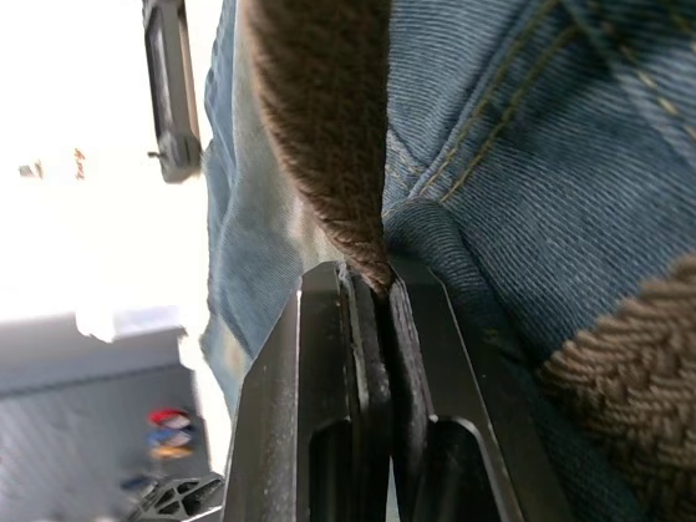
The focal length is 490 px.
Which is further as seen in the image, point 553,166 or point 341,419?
point 553,166

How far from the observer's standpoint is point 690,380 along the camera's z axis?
0.202 ft

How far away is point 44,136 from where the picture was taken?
0.650 meters

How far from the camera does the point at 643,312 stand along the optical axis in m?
0.066

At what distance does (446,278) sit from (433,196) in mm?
21

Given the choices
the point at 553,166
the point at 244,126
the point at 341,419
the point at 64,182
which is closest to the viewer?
the point at 341,419

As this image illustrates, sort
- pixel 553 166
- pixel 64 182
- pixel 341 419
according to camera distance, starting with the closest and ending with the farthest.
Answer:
1. pixel 341 419
2. pixel 553 166
3. pixel 64 182

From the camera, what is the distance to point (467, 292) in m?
0.088

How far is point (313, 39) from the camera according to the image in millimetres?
65

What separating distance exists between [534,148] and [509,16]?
0.021m

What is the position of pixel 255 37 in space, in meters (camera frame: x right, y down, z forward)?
(-0.012, -0.030, 0.064)

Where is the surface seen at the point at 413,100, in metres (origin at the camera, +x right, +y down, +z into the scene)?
(0.014, -0.034, 0.103)

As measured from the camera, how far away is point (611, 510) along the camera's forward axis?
66 millimetres

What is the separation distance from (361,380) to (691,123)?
0.052 m

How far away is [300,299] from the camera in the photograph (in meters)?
0.069

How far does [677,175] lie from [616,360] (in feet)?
0.087

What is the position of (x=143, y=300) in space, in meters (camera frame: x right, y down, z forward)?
(-0.307, 0.059, 0.714)

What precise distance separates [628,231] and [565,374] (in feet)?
0.078

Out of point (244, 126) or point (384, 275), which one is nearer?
point (384, 275)

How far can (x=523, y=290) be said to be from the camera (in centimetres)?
8.4

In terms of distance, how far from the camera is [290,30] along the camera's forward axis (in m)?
0.064

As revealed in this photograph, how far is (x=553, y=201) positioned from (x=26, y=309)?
3.244 feet
